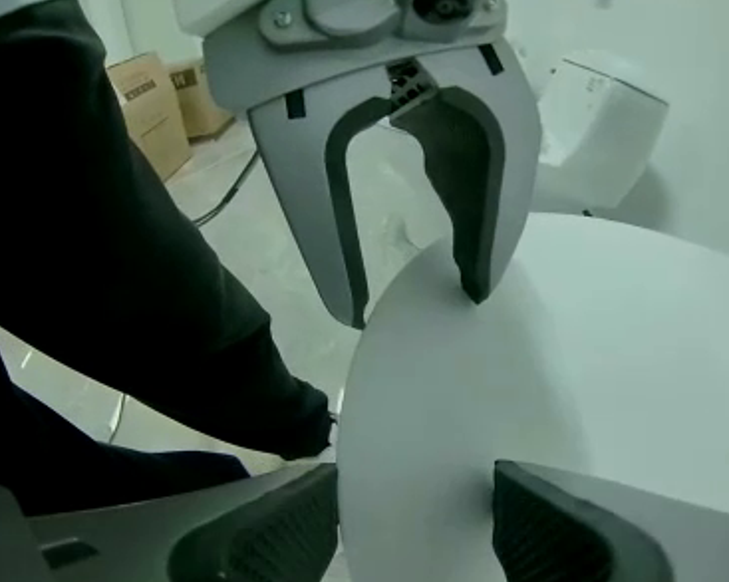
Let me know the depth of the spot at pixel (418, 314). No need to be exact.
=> 13 cm.
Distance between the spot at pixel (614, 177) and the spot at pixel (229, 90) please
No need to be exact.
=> 85 cm.
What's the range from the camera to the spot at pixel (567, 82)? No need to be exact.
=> 61 cm.
